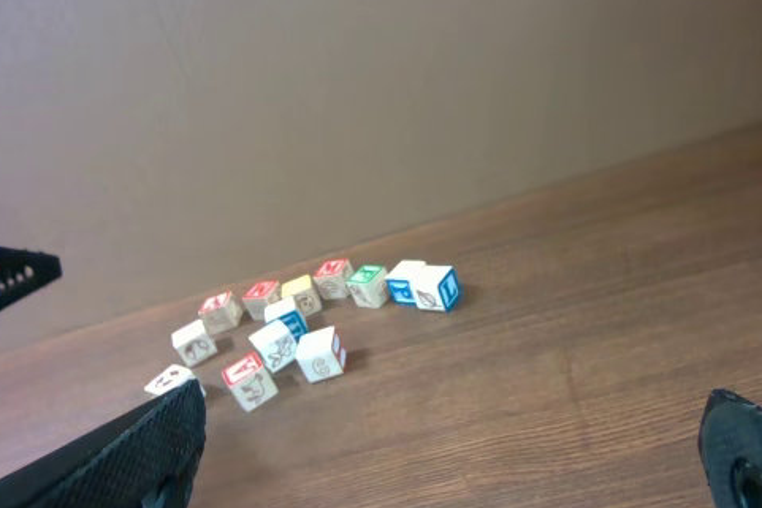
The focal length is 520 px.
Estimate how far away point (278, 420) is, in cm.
39.5
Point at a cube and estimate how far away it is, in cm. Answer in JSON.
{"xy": [319, 352], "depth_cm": 40.8}
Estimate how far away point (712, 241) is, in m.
0.431
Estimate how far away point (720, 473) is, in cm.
8.8
